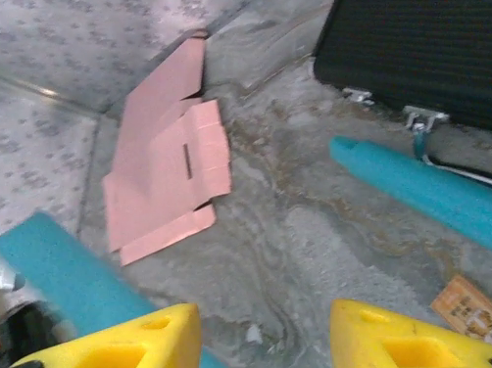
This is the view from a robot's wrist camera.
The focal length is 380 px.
If only the right half of the picture were blacked out, would the small orange card at pixel (461, 303) be mostly blacked out too?
A. no B. yes
B.
If this photo were flipped left-to-right, on which side would the teal tube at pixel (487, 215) appear, left or right?
A. left B. right
A.
